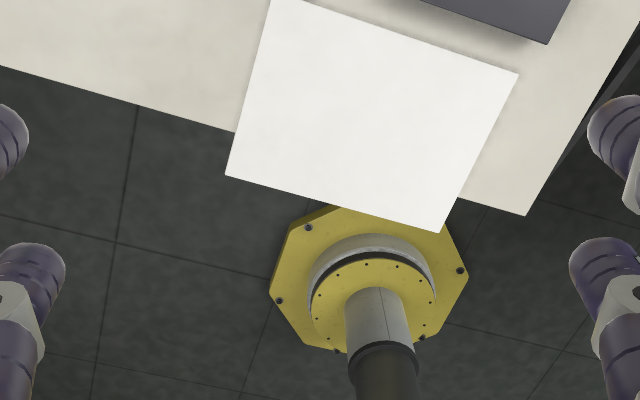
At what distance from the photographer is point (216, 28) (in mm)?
501

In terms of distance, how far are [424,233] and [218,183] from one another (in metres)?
0.597

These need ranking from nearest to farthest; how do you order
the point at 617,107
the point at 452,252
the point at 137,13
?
the point at 617,107, the point at 137,13, the point at 452,252

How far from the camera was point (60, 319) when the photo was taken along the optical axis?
5.409 ft

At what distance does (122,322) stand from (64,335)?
0.663 feet

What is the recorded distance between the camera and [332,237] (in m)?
1.474

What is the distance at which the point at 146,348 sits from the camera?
67.57 inches

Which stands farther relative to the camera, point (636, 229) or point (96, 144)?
point (636, 229)

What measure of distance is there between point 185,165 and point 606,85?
3.573 feet

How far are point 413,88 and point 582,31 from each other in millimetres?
172

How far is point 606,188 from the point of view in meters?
1.474

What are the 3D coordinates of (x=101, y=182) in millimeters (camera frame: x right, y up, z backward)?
(-601, 48, -1424)

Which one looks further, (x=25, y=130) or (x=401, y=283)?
(x=401, y=283)

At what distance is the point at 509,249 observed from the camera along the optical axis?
1.565m

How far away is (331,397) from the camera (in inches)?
72.80

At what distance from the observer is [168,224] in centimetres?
149.3

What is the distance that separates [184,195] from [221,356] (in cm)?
61.4

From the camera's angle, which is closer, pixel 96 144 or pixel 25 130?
pixel 25 130

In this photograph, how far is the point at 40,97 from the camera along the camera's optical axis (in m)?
1.308

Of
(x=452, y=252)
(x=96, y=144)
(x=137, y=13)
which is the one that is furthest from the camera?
(x=452, y=252)

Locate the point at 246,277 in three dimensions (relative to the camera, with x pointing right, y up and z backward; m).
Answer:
(-0.225, -0.238, -1.590)

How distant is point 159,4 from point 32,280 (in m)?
0.369

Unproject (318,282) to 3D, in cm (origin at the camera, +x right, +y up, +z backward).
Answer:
(-0.4, -22.8, -142.9)
